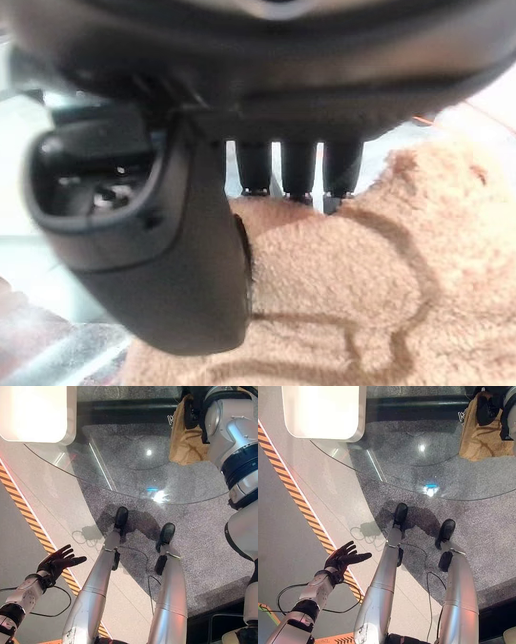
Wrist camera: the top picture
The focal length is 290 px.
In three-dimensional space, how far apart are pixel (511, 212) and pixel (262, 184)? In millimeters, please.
The distance is about 92 mm.
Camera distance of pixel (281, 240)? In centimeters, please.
Close to 9.1 cm.
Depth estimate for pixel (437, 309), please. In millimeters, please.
Depth: 86 mm.
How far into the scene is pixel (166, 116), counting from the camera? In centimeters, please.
I'd say 5.6 cm.
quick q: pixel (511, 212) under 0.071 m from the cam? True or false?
False
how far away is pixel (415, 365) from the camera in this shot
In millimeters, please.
82 mm, roughly.
